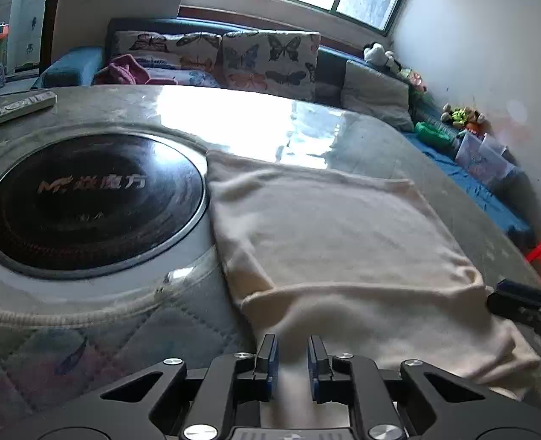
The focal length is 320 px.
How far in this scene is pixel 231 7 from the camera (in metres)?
2.068

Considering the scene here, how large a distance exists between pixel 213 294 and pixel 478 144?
2.088 metres

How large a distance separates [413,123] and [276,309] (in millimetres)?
2473

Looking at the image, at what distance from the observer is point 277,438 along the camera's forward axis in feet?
0.184

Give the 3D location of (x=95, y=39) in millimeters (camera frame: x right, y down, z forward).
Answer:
(-1009, -1077, 1391)

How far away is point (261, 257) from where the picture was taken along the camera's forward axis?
0.775ft

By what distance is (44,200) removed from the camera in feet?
0.760

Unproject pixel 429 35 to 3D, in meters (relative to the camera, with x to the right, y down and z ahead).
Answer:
(1.335, -1.691, 2.180)

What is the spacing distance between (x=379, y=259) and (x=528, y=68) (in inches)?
89.98

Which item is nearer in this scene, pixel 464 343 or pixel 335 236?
pixel 464 343

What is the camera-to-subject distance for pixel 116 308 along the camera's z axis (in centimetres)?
17.2

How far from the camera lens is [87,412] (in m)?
0.057

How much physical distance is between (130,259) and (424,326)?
22.3cm

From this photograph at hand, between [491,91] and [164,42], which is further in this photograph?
[491,91]

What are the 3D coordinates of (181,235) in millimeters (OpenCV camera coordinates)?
(-70, 11, 242)

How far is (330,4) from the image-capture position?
2342mm

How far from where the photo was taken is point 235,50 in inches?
64.11

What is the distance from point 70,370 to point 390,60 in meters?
2.564

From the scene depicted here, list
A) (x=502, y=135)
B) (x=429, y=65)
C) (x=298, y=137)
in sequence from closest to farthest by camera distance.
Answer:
1. (x=298, y=137)
2. (x=502, y=135)
3. (x=429, y=65)

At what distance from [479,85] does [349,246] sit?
7.832ft

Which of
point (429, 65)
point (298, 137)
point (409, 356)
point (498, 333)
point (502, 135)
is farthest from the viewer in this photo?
point (429, 65)

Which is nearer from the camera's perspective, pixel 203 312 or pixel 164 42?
pixel 203 312

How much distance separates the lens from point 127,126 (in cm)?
37.0
